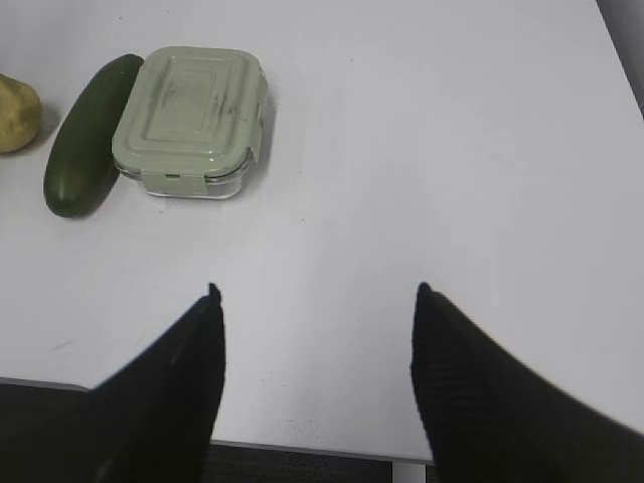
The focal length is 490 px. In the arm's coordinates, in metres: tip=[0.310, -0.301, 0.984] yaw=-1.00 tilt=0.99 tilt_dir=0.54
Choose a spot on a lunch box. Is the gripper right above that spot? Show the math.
Lunch box: pixel (190, 115)
Going straight down, the gripper lands at: (301, 455)
Error right in the image ≈ -0.087 m
Error up in the image ≈ 0.234 m
Image right, in the arm's axes = (cos(yaw), sin(yaw)) = (cos(-1.00), sin(-1.00)) = (0.540, -0.841)
Image up, in the arm's axes = (-sin(yaw), cos(yaw)) = (0.841, 0.540)
Move = error right × image right + error up × image up = -0.087 × (0.540, -0.841) + 0.234 × (0.841, 0.540) = (0.150, 0.200) m
Goal = tip + move = (0.310, -0.301) + (0.150, 0.200) = (0.460, -0.101) m
Length of the move = √(0.150² + 0.200²) = 0.250 m
Lined up (within 0.02 m)? 0.250 ≥ 0.02, so no
